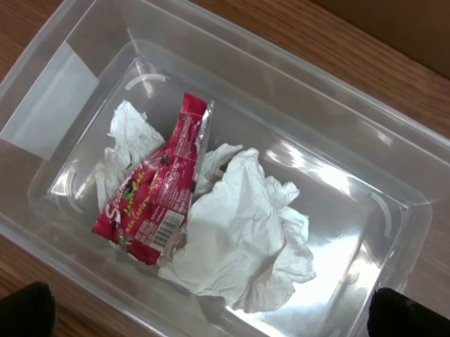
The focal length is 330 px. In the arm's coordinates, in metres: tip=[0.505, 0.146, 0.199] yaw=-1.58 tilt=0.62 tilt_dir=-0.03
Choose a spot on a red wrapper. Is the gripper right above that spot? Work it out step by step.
Red wrapper: at (153, 188)
Going straight down, the gripper lands at: (208, 262)
Error right in the image ~ -0.045 m
Error up in the image ~ 0.058 m
Image right, in the arm's axes = (cos(yaw), sin(yaw)) = (cos(-1.58), sin(-1.58)) = (-0.009, -1.000)
Image up, in the arm's axes = (-sin(yaw), cos(yaw)) = (1.000, -0.009)
Move = error right * image right + error up * image up = -0.045 * (-0.009, -1.000) + 0.058 * (1.000, -0.009) = (0.058, 0.044) m
Target = tip + move = (0.505, 0.146) + (0.058, 0.044) = (0.563, 0.190) m
Distance to move = sqrt(0.058**2 + 0.044**2) = 0.073 m
Lined up (within 0.02 m)? 0.073 >= 0.02, so no
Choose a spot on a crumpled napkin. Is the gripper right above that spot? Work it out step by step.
Crumpled napkin: at (242, 234)
Going straight down, the gripper lands at: (208, 262)
Error right in the image ~ 0.028 m
Error up in the image ~ 0.022 m
Image right, in the arm's axes = (cos(yaw), sin(yaw)) = (cos(-1.58), sin(-1.58)) = (-0.009, -1.000)
Image up, in the arm's axes = (-sin(yaw), cos(yaw)) = (1.000, -0.009)
Move = error right * image right + error up * image up = 0.028 * (-0.009, -1.000) + 0.022 * (1.000, -0.009) = (0.022, -0.028) m
Target = tip + move = (0.505, 0.146) + (0.022, -0.028) = (0.527, 0.118) m
Distance to move = sqrt(0.022**2 + (-0.028)**2) = 0.036 m
Lined up (within 0.02 m)? 0.036 >= 0.02, so no
